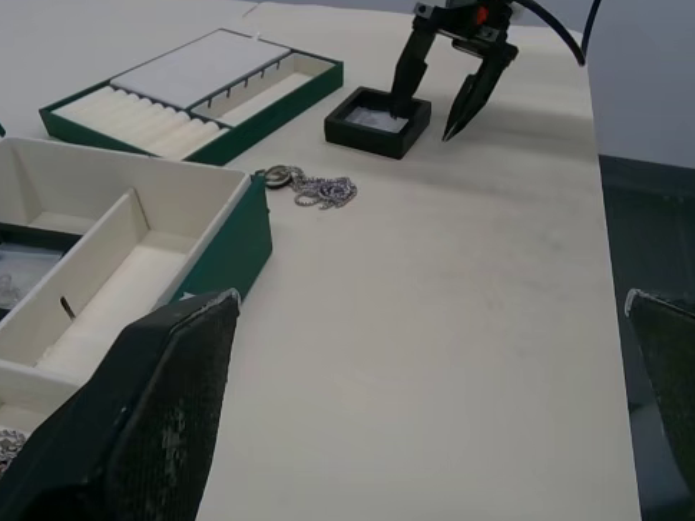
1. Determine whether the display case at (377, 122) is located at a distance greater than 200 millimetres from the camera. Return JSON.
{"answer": true}
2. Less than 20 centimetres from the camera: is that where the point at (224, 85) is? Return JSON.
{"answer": false}
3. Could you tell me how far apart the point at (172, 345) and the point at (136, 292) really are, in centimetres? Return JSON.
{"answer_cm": 28.1}
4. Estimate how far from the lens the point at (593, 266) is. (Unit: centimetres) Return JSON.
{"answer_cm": 34.3}
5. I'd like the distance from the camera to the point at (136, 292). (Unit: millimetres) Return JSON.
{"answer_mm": 337}
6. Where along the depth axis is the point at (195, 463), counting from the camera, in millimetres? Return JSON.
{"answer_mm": 81}
